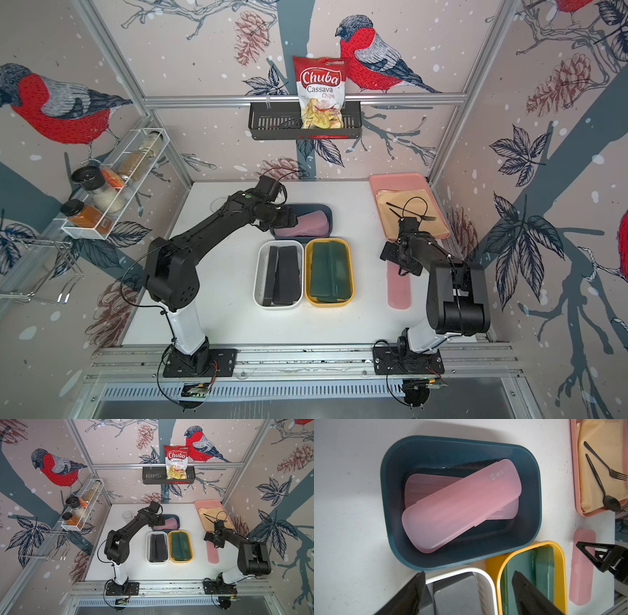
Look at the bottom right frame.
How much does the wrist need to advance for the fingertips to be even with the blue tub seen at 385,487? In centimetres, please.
approx. 6.6cm
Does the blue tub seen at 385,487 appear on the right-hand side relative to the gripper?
no
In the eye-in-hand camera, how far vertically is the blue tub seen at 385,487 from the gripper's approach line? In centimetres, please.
5.7cm up
